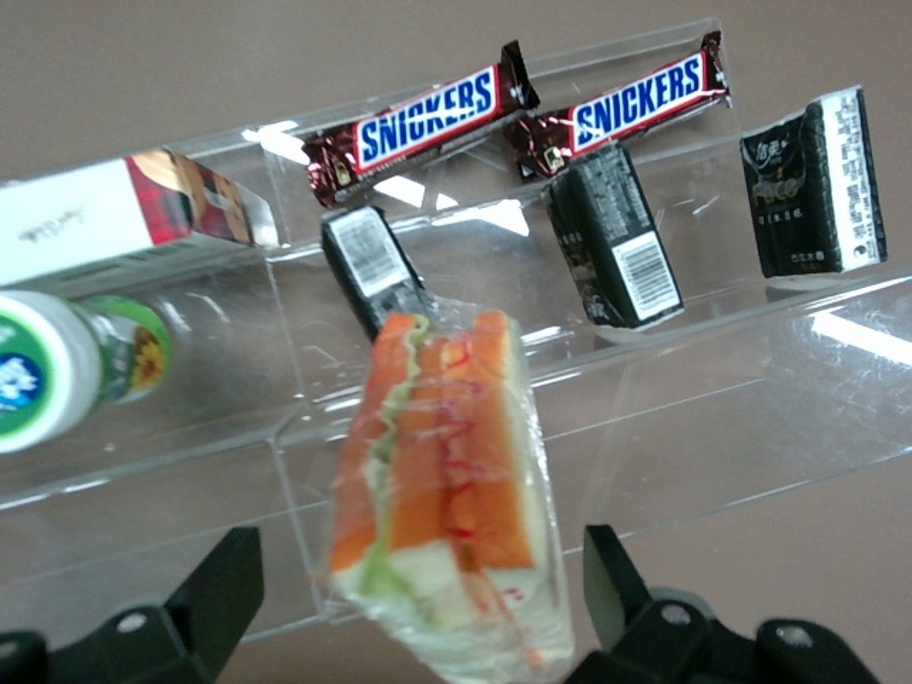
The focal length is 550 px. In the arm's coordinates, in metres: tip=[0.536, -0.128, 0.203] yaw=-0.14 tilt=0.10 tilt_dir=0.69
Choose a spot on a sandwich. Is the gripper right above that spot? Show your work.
Sandwich: at (449, 485)
Where the gripper would land: (427, 531)
Gap right in the picture ≈ 0.005 m
Gap up in the picture ≈ 0.024 m
Picture right, in the arm's axes = (cos(yaw), sin(yaw)) = (cos(-0.14), sin(-0.14)) = (0.990, -0.140)
Picture up, in the arm's axes = (-sin(yaw), cos(yaw)) = (0.140, 0.990)
Move = gap right × picture right + gap up × picture up = 0.005 × (0.990, -0.140) + 0.024 × (0.140, 0.990) = (0.008, 0.023) m
Target = tip + move = (0.536, -0.128) + (0.008, 0.023) = (0.544, -0.105) m
Length of the move = √(0.008² + 0.023²) = 0.024 m
Lined up (within 0.02 m)? 0.024 ≥ 0.02, so no
